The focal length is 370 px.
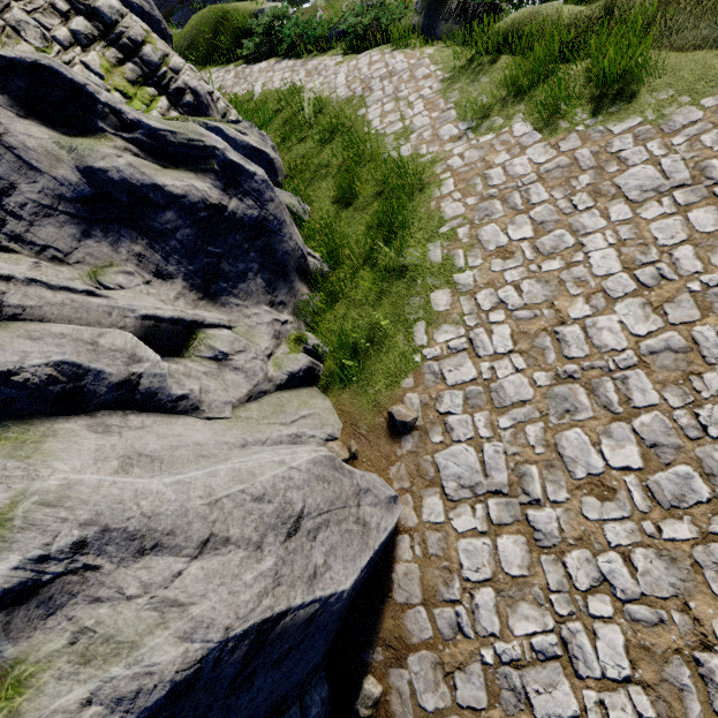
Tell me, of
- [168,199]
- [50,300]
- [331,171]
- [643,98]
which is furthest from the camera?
[331,171]

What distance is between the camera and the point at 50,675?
1.26 meters

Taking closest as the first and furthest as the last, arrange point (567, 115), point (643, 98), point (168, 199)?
point (168, 199), point (643, 98), point (567, 115)

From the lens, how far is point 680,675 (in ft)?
8.80

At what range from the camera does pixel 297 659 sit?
2.17 m

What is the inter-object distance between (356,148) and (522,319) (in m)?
4.86

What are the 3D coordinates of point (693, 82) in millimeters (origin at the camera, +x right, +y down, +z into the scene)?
(4086, -3377, 4541)

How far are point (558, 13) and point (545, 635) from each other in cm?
877

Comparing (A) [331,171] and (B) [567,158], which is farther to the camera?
(A) [331,171]

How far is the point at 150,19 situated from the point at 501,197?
827 centimetres

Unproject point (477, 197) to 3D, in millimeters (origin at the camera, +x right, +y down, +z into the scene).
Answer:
(1651, -2239, 5153)

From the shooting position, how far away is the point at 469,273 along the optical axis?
4616 mm

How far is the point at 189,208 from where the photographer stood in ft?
12.2

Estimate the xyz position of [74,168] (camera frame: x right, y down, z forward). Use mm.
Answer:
(-2466, -1645, 3219)

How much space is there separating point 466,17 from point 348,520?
1208cm

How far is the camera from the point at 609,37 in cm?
535

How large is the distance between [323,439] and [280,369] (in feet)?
2.98

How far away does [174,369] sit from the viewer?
3.38 m

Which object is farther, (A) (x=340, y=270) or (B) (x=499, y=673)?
(A) (x=340, y=270)

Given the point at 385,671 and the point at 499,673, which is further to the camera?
the point at 385,671

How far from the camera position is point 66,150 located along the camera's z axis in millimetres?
3203

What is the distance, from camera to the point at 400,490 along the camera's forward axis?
3753 millimetres

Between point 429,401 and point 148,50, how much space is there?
816 centimetres
